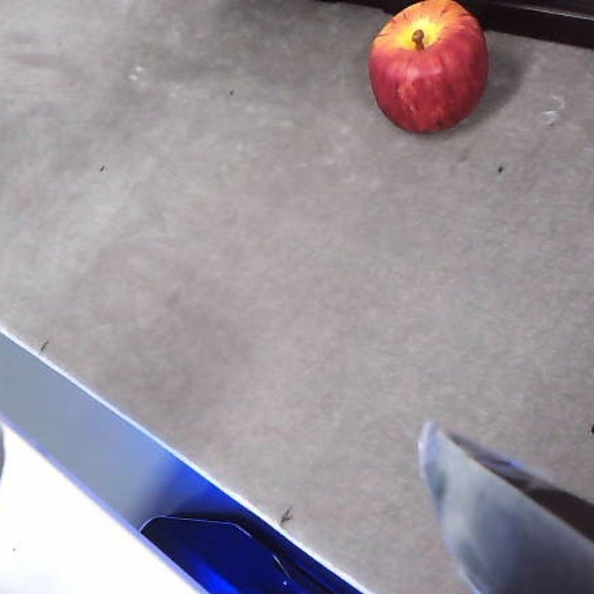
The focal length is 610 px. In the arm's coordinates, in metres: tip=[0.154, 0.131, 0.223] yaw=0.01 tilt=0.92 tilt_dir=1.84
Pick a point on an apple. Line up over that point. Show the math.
Apple: pixel (429, 53)
Where the gripper would land: (345, 567)
Offset right in the image ~ 0.083 m
Offset up in the image ~ 0.265 m
Image right, in the arm's axes = (cos(yaw), sin(yaw)) = (cos(0.01), sin(0.01)) = (1.000, 0.010)
Image up, in the arm's axes = (-sin(yaw), cos(yaw)) = (-0.010, 1.000)
Move = offset right * image right + offset up * image up = 0.083 * (1.000, 0.010) + 0.265 * (-0.010, 1.000) = (0.080, 0.266) m
New position = tip + move = (0.154, 0.131) + (0.080, 0.266) = (0.234, 0.397) m
Distance to move = sqrt(0.080**2 + 0.266**2) = 0.278 m
Lined up already (within 0.02 m)? 0.278 >= 0.02, so no
